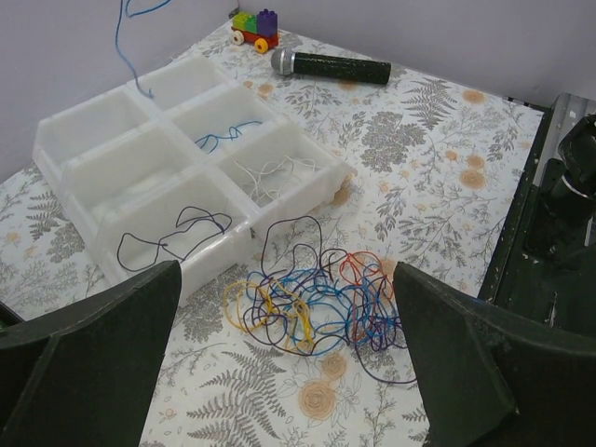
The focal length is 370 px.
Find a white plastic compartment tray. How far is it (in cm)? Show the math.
Position in the image: (121, 157)
Edge pixels: (79, 231), (268, 105)
Size in the image = sqrt((268 - 79)**2 + (231 - 105)**2) = 227 px
Actual size ~ 34.7 cm
Depth = focal length * actual size / size in the image = 370 * 34.7 / 227 = 56.6 cm
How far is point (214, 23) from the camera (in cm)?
86.5
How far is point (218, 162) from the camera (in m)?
0.492
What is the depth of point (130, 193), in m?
0.560
